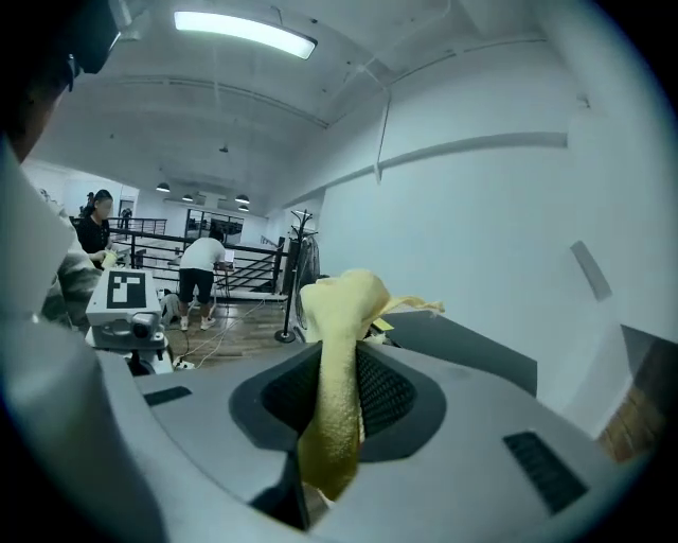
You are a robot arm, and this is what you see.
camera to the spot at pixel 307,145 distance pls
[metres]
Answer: about 2.91 metres
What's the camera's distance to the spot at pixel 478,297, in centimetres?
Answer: about 60 centimetres
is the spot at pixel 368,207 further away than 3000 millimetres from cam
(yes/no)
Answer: no
